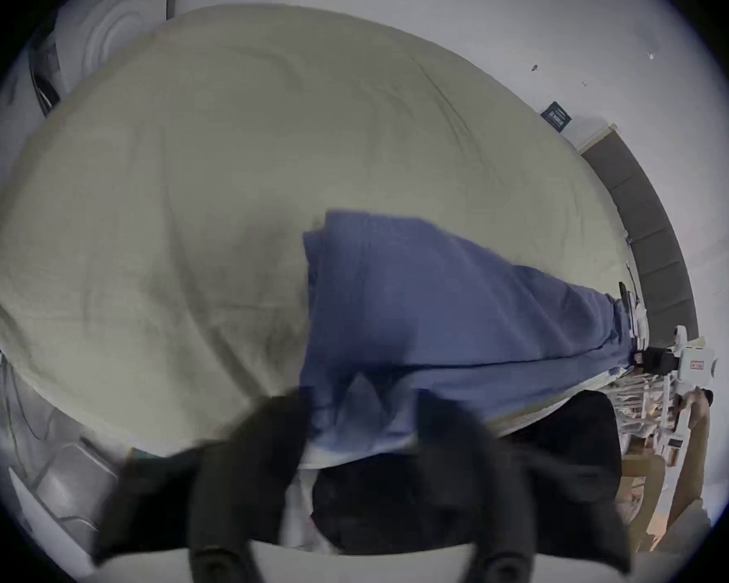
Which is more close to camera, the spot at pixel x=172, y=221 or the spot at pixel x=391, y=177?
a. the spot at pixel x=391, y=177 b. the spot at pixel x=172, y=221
b.
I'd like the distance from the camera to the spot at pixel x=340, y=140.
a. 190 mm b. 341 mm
a.
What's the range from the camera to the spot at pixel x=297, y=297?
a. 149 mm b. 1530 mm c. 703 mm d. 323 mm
a.
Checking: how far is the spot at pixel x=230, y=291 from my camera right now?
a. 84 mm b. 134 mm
b.
